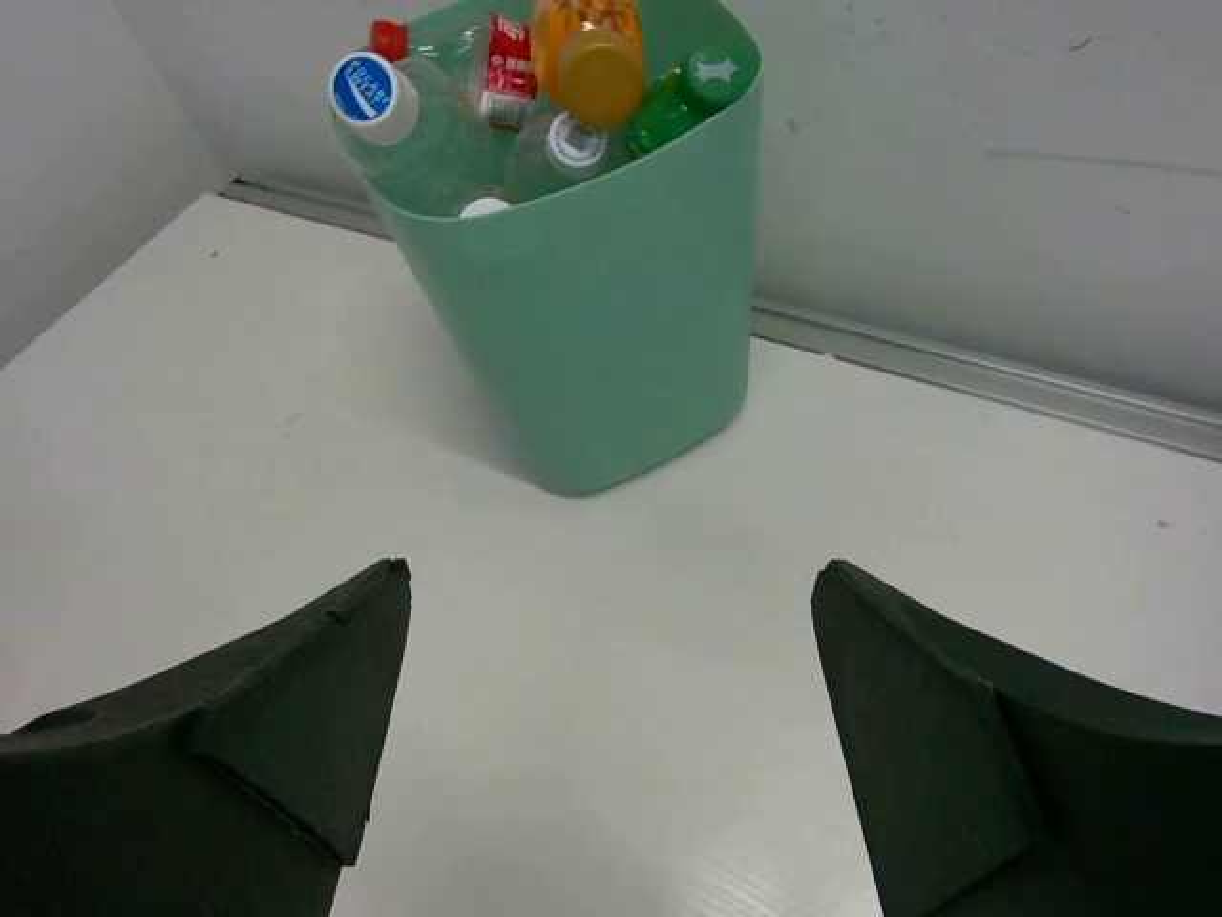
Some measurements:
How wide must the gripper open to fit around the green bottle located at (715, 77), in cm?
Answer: Just about 2.5 cm.
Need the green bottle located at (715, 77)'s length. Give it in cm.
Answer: 6.9 cm, roughly.
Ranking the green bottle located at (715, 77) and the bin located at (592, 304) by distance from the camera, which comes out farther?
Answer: I think the bin.
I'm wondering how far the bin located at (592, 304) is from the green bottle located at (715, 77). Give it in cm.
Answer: Close to 11.9 cm.
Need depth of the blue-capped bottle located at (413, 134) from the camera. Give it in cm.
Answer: The camera is 33.2 cm from the blue-capped bottle located at (413, 134).
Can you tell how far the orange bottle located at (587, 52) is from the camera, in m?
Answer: Depth: 0.341 m.
